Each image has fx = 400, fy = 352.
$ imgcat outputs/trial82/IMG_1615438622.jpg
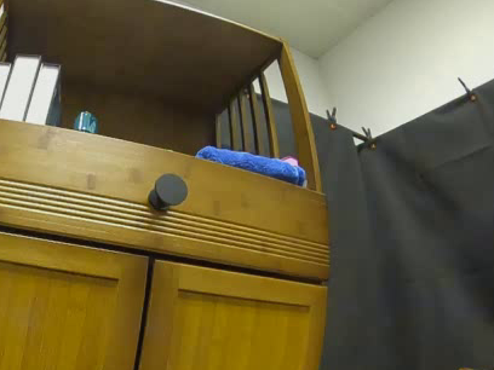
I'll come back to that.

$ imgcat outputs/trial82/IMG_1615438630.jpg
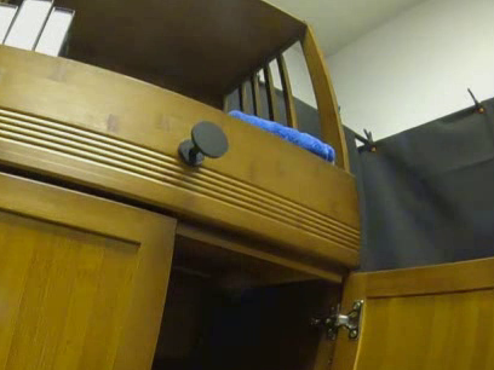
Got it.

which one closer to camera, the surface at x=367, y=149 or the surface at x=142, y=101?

surface at x=142, y=101

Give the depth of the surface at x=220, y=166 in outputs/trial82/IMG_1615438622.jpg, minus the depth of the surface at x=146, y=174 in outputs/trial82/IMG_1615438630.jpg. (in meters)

0.185

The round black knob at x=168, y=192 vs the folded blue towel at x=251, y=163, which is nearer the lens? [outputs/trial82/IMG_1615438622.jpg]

round black knob

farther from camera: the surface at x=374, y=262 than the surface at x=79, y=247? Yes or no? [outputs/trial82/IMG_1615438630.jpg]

Yes

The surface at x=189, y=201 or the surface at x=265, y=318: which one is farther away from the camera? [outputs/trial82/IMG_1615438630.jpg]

surface at x=265, y=318

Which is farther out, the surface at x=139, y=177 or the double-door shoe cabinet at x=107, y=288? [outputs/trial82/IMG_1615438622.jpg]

surface at x=139, y=177

